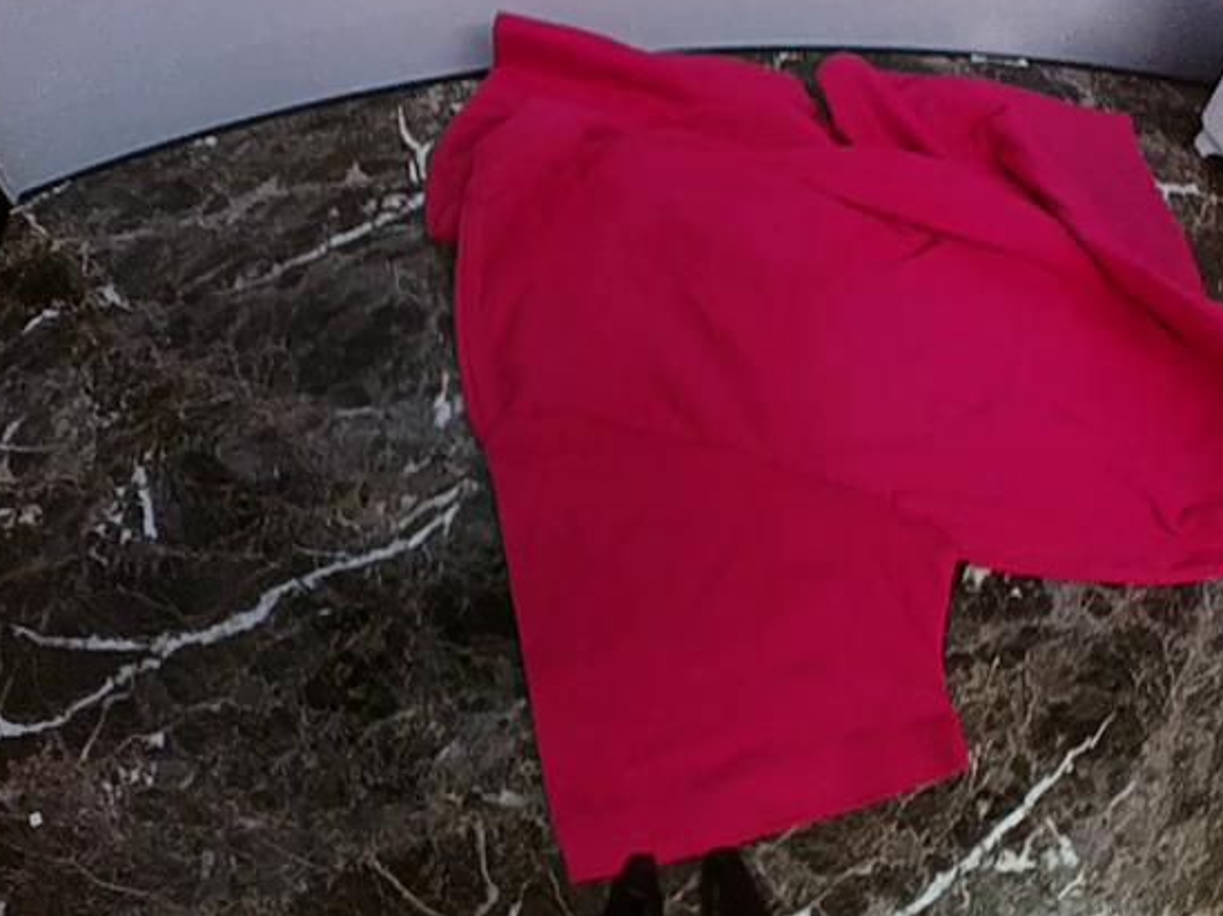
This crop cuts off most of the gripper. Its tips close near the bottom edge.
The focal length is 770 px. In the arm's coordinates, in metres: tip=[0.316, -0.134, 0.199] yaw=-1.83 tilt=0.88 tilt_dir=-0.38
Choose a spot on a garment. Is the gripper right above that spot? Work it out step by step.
Garment: pixel (800, 359)
Where the gripper would land: (611, 841)
Error right in the image ≈ 0.087 m
Error up in the image ≈ 0.208 m
Image right, in the arm's axes = (cos(yaw), sin(yaw)) = (cos(-1.83), sin(-1.83)) = (-0.256, -0.967)
Image up, in the arm's axes = (-sin(yaw), cos(yaw)) = (0.967, -0.256)
Move = error right × image right + error up × image up = 0.087 × (-0.256, -0.967) + 0.208 × (0.967, -0.256) = (0.179, -0.137) m
Goal = tip + move = (0.316, -0.134) + (0.179, -0.137) = (0.495, -0.271) m
Distance to move = √(0.179² + (-0.137)²) = 0.225 m
Lined up (within 0.02 m)? 0.225 ≥ 0.02, so no
